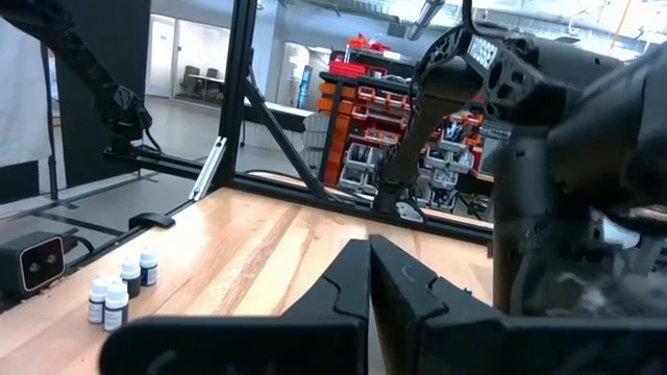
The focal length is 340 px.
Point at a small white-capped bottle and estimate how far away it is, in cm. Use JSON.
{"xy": [100, 282], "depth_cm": 30.2}
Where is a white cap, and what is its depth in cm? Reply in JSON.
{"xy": [130, 270], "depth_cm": 34.1}
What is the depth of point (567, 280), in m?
0.17
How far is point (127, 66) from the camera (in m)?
2.67
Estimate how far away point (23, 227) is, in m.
1.94
